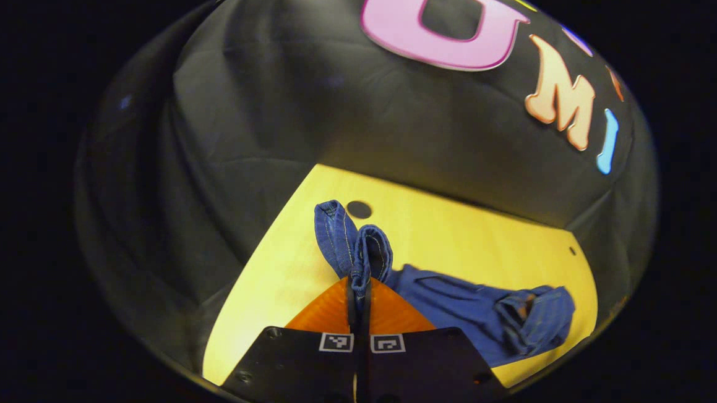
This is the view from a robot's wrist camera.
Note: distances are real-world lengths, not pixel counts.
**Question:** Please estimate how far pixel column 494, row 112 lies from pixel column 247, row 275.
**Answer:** 0.555 metres

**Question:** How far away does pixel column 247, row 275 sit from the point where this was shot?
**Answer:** 0.236 metres

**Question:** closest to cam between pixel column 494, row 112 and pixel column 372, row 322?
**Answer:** Pixel column 372, row 322

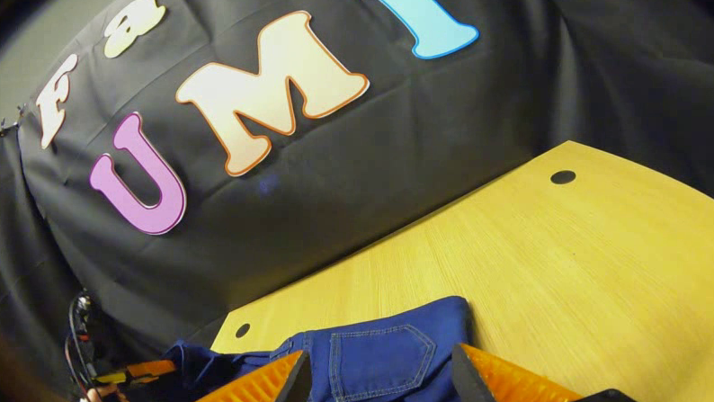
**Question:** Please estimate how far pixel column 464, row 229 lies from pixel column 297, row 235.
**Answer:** 0.361 metres

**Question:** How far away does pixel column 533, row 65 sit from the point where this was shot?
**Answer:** 0.540 metres

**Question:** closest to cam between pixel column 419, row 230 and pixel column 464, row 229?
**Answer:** Pixel column 464, row 229

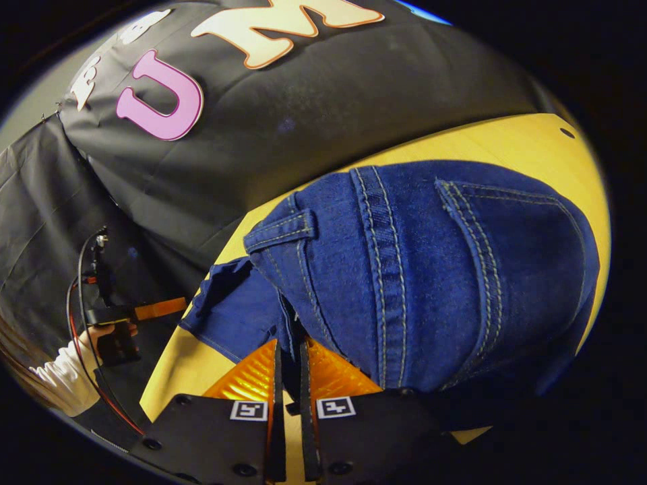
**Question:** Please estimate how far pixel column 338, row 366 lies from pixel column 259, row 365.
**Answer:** 0.042 metres

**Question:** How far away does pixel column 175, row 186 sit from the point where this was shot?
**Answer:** 0.494 metres

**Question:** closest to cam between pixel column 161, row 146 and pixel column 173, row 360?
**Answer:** Pixel column 173, row 360

